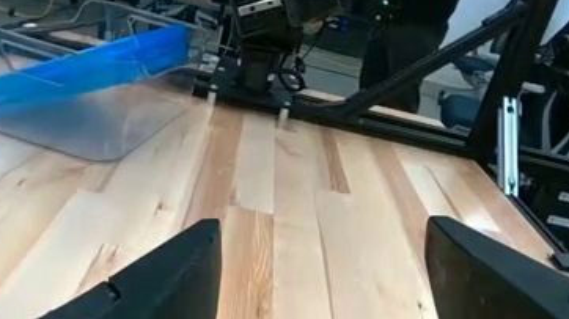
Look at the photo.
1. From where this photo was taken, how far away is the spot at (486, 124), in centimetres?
77.2 cm.
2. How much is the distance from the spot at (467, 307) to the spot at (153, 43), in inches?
18.2 in.
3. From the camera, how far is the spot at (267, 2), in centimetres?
57.1 cm.
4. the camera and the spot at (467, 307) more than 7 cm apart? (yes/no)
Yes.
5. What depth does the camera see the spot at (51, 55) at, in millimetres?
468 mm.
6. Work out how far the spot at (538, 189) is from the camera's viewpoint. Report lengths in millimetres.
805 mm.
